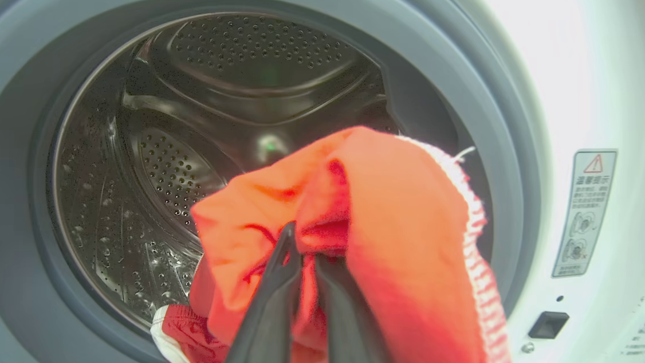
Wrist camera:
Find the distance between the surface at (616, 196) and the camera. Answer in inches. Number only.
6.0
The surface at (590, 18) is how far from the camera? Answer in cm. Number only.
11.3
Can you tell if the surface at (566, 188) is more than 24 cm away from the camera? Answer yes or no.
No
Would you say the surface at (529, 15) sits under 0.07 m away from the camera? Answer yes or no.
No
